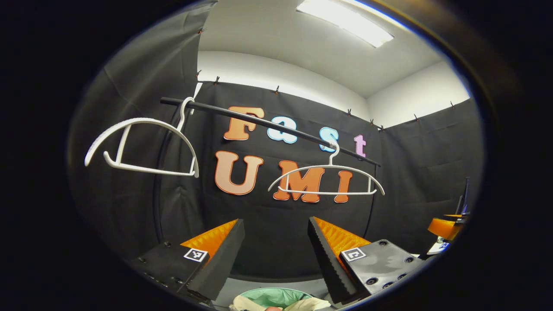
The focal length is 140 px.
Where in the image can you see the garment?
[302, 304]

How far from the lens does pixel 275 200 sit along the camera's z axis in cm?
88.5

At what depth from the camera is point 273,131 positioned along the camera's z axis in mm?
1027

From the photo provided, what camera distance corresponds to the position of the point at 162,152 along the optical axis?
0.740 feet

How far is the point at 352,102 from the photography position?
202.7 centimetres

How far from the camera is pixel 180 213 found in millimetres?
697

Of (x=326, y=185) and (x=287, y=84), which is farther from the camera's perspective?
(x=287, y=84)

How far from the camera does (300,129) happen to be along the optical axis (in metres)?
1.082

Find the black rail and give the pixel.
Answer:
(268, 125)

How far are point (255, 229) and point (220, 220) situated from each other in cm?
25.2

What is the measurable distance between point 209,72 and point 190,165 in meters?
1.369

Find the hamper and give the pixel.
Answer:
(276, 296)

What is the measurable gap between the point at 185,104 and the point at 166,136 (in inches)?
3.57

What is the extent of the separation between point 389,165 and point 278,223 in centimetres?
118.8

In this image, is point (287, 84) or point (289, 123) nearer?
point (289, 123)

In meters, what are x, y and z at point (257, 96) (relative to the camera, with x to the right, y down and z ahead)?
(-0.161, -0.591, 1.101)

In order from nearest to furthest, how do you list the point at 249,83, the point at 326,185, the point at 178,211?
the point at 178,211 → the point at 326,185 → the point at 249,83

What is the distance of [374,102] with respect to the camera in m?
1.999

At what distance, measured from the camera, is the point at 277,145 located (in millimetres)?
1004

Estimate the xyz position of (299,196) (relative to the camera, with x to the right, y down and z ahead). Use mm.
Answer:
(162, 316, 907)
